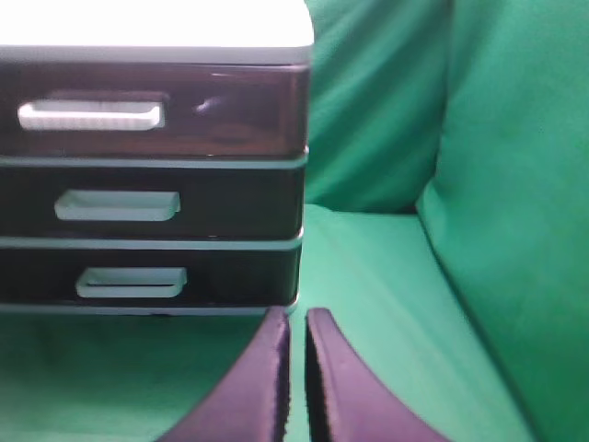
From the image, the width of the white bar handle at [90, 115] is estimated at 2 centimeters.
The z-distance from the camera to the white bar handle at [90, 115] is 35 centimeters.
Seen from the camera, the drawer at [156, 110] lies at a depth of 36 centimeters.
